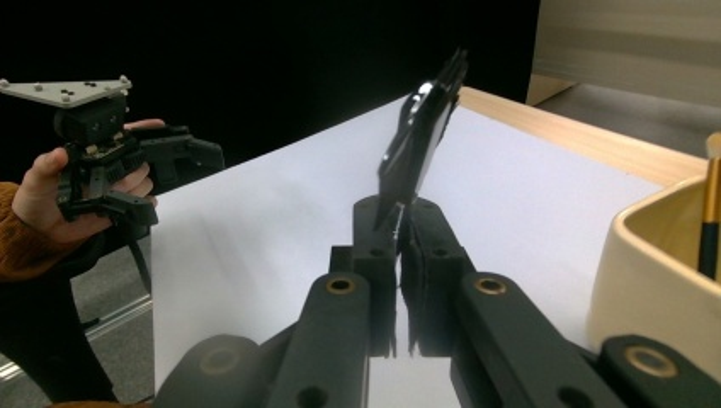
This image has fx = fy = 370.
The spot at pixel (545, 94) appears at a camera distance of 1.851 m.
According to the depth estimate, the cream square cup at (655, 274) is 0.179 m from the camera.
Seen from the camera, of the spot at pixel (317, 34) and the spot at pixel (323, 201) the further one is the spot at pixel (317, 34).
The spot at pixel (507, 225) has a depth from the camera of 0.368 m.
